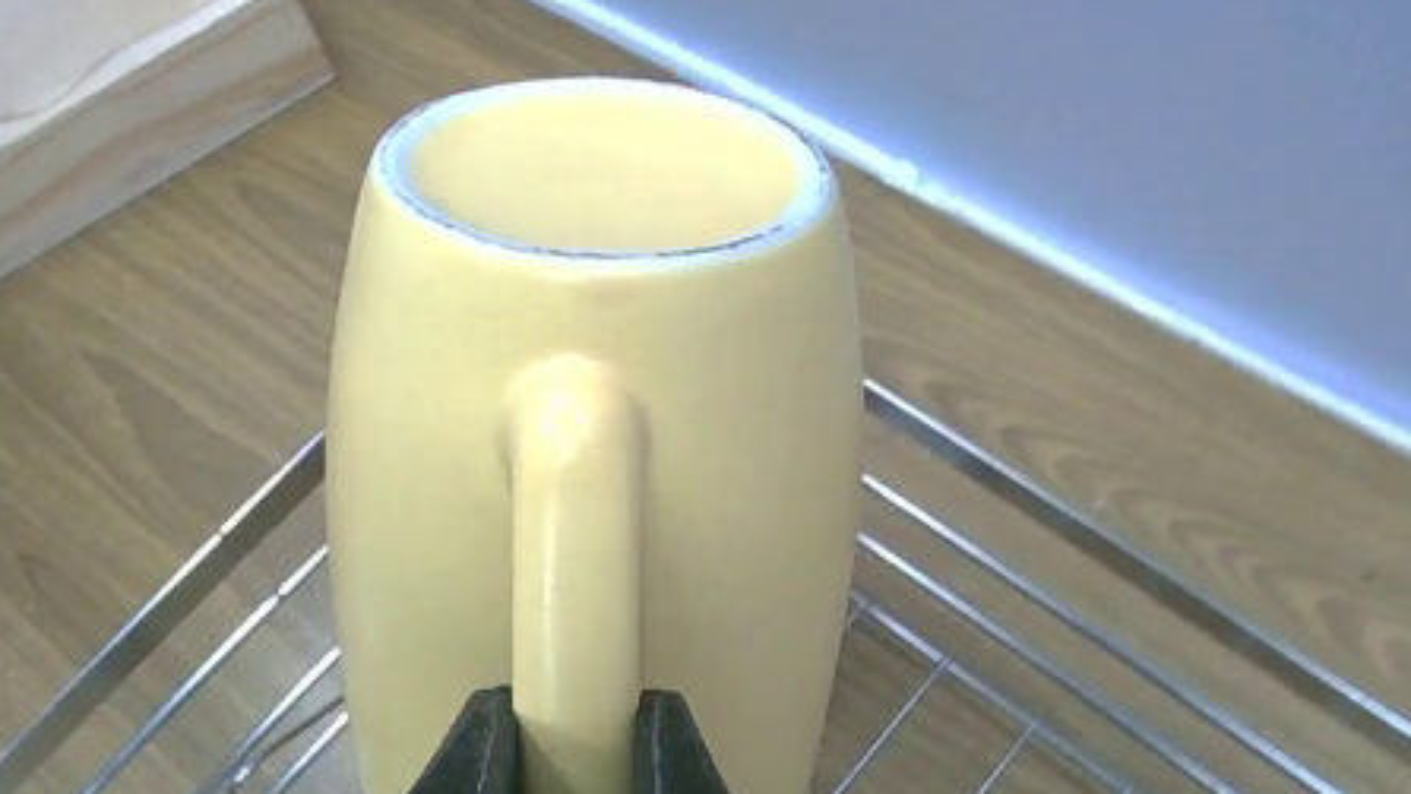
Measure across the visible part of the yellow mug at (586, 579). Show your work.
Physical span ≈ 7.0 cm
Opposite edges: (332, 570), (844, 590)
Span in the image = √((844 − 332)² + (590 − 570)²) = 512 px
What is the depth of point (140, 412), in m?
0.477
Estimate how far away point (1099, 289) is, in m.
0.428
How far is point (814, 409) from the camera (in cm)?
15.4
